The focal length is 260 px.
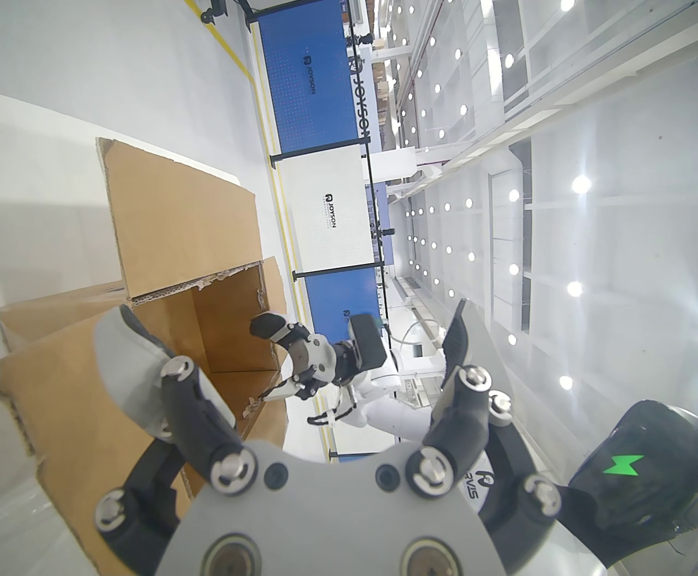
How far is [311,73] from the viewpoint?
8.940 ft

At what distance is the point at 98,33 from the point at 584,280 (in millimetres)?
5462

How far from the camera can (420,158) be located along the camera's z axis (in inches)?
217.83

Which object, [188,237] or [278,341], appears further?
[278,341]

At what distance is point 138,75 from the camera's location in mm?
1164

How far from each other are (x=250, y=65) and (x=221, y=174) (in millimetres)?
2983

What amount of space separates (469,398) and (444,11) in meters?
7.900

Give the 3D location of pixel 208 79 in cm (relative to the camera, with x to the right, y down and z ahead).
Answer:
(-91.6, -155.3, 181.7)

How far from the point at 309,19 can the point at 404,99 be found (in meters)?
5.280

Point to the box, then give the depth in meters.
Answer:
(180, 217), 0.245 meters

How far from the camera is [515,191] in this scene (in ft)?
14.996

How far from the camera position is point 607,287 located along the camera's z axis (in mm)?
3330

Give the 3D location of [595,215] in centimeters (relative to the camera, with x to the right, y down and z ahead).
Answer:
(359.9, -105.9, 336.3)

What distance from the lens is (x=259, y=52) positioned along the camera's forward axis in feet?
8.969

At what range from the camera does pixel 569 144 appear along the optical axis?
355.7cm

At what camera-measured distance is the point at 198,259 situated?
0.275 m

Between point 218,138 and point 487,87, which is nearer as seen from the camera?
point 218,138

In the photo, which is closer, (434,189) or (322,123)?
(322,123)
